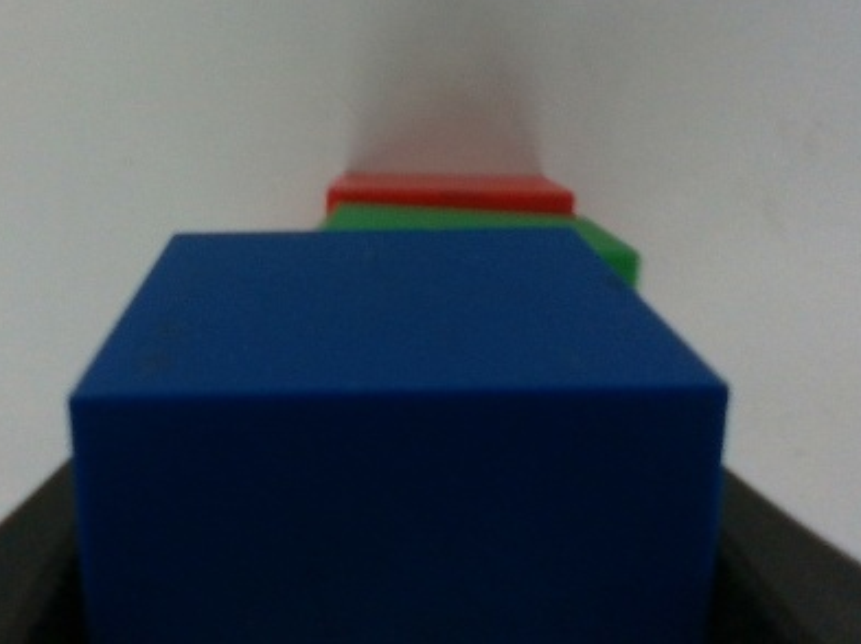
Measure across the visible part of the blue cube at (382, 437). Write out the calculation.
True size ≈ 5.6 cm
Opposite edges: (73, 437), (724, 437)
Apparent size = 724 - 73 = 651 px
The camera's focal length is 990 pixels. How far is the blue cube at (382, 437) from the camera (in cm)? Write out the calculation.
Depth = focal length * true size / apparent size = 990 * 5.6 / 651 = 8.5 cm
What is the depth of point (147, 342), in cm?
9.6
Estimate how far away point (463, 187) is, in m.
0.228
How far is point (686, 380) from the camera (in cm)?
8.8
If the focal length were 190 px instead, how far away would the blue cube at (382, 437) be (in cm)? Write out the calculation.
Depth = focal length * true size / apparent size = 190 * 5.6 / 651 = 1.6 cm
